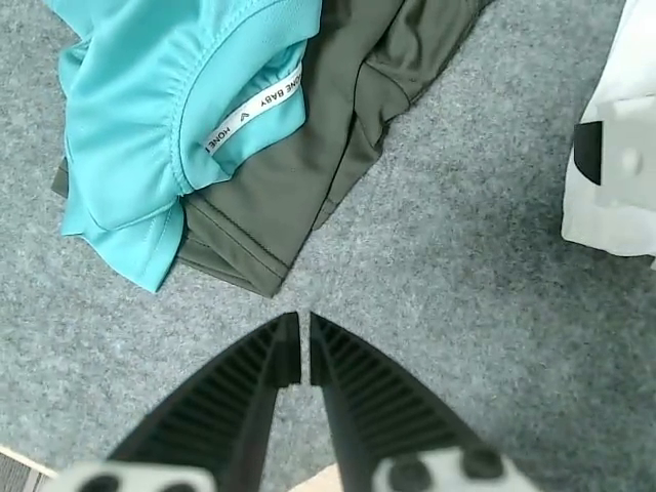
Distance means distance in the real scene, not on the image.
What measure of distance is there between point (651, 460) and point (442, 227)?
0.16 meters

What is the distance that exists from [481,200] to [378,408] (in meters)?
0.17

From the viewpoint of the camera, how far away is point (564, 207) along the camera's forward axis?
23.3 centimetres

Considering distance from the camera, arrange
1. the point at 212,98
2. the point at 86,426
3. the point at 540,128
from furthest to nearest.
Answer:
the point at 86,426 > the point at 540,128 > the point at 212,98

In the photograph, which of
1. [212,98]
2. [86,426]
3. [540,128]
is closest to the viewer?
[212,98]

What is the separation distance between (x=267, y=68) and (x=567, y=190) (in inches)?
6.24

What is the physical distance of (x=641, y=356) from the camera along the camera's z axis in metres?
0.23

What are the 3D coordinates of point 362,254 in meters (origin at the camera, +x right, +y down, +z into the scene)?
(0.019, 0.004, 0.247)

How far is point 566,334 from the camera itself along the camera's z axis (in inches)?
9.26

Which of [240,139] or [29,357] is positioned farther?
[29,357]

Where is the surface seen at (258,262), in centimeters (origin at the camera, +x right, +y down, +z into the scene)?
(-3.6, 0.8, 24.4)

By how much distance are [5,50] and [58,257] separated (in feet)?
0.42

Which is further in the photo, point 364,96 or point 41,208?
point 41,208

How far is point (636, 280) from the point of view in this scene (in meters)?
0.23

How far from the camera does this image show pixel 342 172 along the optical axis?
243 mm

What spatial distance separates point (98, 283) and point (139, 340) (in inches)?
1.60

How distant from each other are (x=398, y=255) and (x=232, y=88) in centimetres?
11.6

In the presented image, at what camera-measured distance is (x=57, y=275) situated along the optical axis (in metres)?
0.27

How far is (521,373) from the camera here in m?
0.24

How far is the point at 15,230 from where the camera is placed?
0.27 m

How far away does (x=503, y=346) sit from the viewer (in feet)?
0.78

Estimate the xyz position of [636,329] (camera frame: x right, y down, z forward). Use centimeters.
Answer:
(15.4, 4.1, 23.1)

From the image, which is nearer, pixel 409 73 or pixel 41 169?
pixel 409 73
